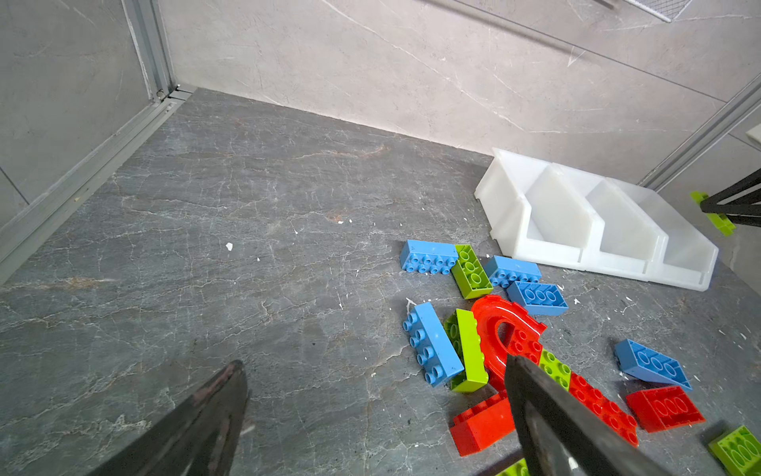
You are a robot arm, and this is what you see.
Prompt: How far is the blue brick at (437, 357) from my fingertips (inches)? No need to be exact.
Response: 6 inches

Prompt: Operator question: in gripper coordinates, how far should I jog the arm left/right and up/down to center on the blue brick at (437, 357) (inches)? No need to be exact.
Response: right 2 inches, then down 5 inches

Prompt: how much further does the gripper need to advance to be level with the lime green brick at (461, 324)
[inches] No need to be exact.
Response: 5 inches

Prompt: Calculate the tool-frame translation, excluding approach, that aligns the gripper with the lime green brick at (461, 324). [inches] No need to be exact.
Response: right 3 inches, then down 4 inches

